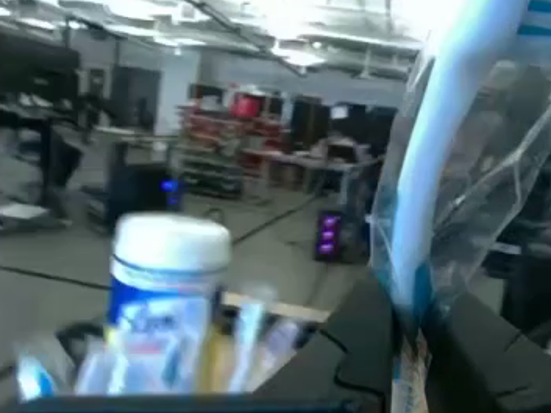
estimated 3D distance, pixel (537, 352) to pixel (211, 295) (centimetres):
45
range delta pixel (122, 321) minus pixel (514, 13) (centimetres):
42
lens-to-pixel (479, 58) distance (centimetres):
8
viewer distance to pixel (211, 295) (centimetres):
50
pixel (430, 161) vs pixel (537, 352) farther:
pixel (430, 161)
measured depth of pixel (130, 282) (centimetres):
48
